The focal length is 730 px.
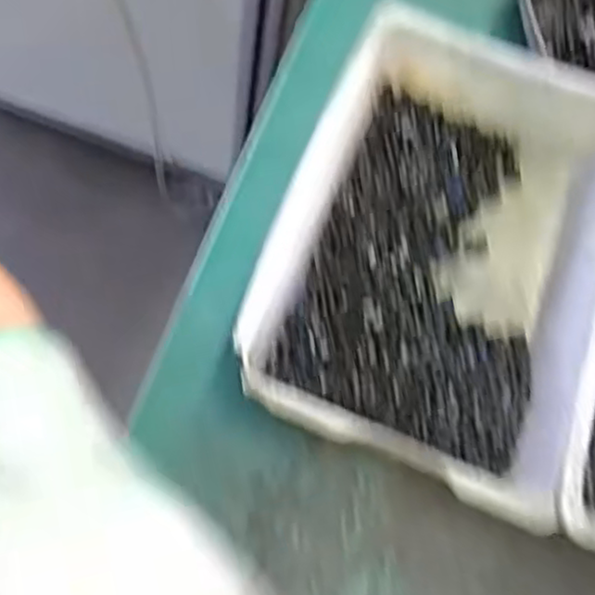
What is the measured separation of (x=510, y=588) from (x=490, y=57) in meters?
0.237

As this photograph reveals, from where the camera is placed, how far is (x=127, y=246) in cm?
105.1

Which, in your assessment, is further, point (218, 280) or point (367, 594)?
point (218, 280)

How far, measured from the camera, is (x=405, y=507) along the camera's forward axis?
0.323 meters

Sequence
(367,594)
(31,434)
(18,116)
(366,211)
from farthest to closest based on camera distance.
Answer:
(18,116) > (366,211) > (367,594) > (31,434)

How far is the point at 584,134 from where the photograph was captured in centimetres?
36.4

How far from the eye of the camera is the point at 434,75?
0.361 m

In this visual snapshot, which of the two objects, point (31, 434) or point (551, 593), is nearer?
point (31, 434)

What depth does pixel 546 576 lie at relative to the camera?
315mm

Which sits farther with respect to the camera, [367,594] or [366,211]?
[366,211]

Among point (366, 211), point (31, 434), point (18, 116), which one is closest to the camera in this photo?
point (31, 434)

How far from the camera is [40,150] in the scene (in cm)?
103.4

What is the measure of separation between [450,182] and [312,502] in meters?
0.173

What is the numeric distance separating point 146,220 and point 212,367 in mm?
744

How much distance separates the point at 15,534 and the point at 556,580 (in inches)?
9.09

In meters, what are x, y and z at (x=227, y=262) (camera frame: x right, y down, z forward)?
(-0.034, -0.017, 0.358)

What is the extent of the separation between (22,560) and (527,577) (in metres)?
0.220

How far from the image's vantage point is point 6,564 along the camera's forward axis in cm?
17.6

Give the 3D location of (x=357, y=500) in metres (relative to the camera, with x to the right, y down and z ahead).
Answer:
(0.026, 0.088, 0.322)

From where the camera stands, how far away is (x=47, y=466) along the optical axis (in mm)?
190

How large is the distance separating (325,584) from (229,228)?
6.72 inches

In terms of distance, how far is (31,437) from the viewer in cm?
19.6

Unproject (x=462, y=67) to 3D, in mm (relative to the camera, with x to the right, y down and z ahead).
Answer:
(79, -112, 352)
